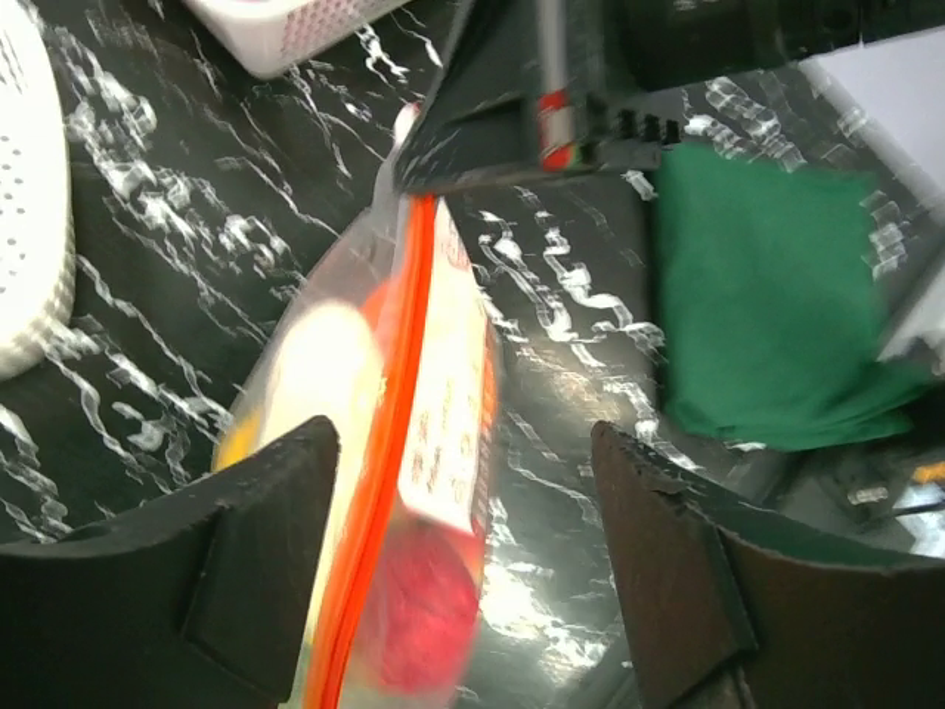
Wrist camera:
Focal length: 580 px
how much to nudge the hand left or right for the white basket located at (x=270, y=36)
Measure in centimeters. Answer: 13.5 cm left
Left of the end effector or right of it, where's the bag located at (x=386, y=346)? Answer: left
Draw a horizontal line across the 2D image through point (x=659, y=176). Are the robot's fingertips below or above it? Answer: below
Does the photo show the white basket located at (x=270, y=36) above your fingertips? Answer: yes
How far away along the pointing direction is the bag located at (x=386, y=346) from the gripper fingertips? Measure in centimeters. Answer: around 5.8 cm
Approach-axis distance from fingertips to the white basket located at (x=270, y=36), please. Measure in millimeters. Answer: around 325 mm
